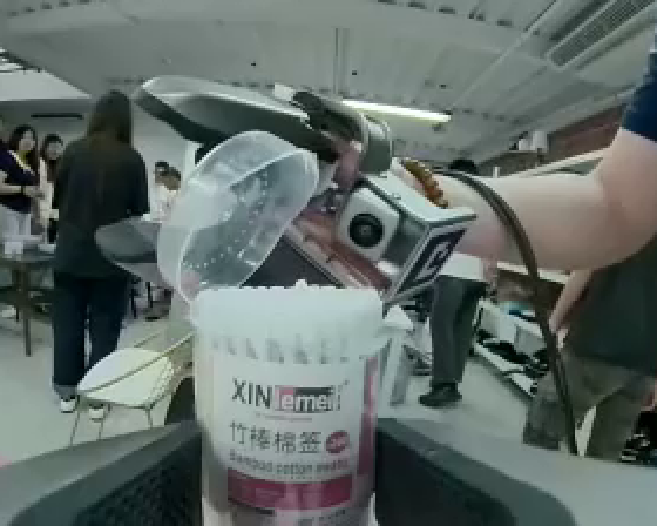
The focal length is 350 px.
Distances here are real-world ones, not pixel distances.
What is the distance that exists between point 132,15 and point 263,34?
1.224 meters

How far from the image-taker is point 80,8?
2.307 meters

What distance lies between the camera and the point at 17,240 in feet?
6.213

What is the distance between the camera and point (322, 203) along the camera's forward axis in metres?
0.207

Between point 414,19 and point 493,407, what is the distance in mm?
3047

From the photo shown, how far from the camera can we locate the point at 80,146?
4.283 ft

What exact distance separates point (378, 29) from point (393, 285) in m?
2.999

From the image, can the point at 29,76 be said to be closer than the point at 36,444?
No

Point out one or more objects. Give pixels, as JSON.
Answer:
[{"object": "container", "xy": [287, 437]}, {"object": "clear lid", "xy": [240, 212]}]

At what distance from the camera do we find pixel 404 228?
181 millimetres

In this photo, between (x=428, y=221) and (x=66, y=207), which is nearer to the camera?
(x=428, y=221)

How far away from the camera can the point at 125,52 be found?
10.945 feet

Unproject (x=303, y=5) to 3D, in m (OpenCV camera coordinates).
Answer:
(-0.156, -2.017, 2.410)

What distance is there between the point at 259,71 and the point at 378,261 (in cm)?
443.0

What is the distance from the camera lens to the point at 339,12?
2433 millimetres

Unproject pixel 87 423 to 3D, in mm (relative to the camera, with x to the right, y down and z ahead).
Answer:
(-1132, 782, 1387)

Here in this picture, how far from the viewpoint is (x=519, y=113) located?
4.199 meters

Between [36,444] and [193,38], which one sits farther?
[193,38]
